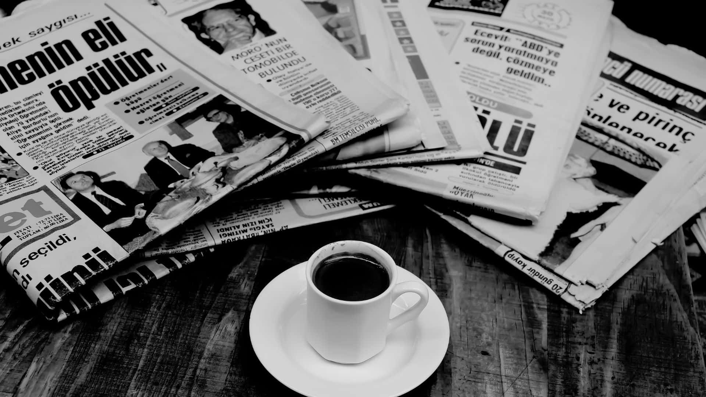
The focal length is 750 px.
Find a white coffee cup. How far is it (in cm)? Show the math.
Location: (356, 316)
Opposite edges: (316, 350), (395, 265)
Size in the image = sqrt((395 - 316)^2 + (350 - 265)^2) = 116 px
True size: about 6.9 cm
Distance from the camera = focal length * true size / size in the image = 750 * 6.9 / 116 = 44.6 cm
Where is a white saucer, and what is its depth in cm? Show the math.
Location: (336, 377)
Opposite edges: (250, 332), (443, 356)
Size in the image = sqrt((443 - 250)^2 + (356 - 332)^2) = 194 px
True size: about 11.9 cm
Distance from the camera = focal length * true size / size in the image = 750 * 11.9 / 194 = 46.0 cm
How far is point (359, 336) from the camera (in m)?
0.442
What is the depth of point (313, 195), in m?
0.584
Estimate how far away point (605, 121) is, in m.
0.652
